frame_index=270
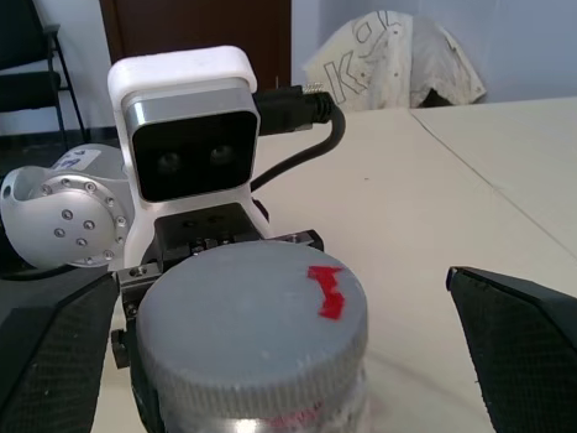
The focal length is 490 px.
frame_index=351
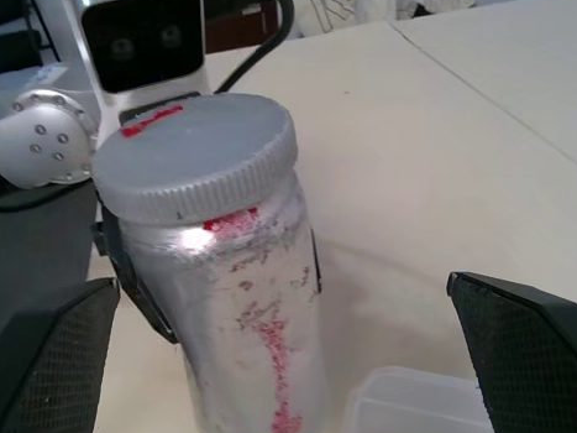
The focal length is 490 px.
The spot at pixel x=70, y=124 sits 25.2 centimetres from the camera.
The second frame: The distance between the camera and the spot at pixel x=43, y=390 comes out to 6.4 centimetres.
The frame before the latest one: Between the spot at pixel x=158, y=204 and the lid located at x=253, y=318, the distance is 9.8 centimetres.
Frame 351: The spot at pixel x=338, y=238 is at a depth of 35.6 centimetres.
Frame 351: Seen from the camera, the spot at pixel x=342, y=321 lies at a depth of 29.5 centimetres.
